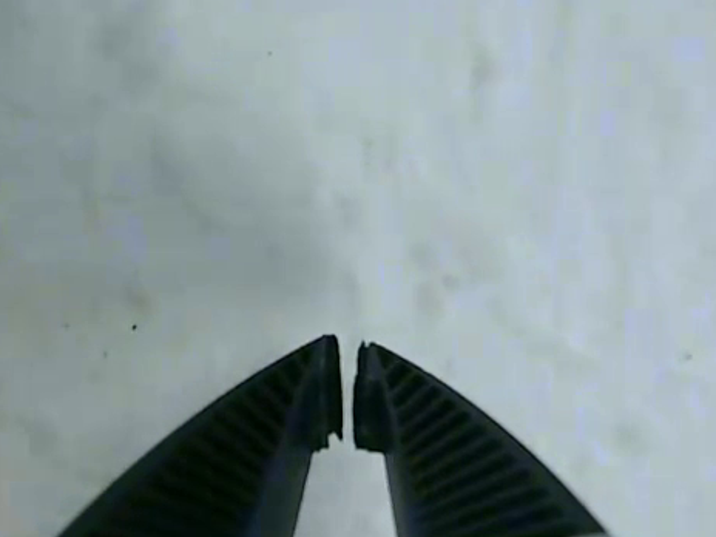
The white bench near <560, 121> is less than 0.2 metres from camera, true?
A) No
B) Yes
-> B
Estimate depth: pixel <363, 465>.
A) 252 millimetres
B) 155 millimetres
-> B
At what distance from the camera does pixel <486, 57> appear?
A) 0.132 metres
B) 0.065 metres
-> A
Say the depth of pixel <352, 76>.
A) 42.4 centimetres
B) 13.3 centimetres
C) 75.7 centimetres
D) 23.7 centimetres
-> B
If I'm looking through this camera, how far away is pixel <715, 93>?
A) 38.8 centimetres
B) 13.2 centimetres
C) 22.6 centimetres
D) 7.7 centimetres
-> B
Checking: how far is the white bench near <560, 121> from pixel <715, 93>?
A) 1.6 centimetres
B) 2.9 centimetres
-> B
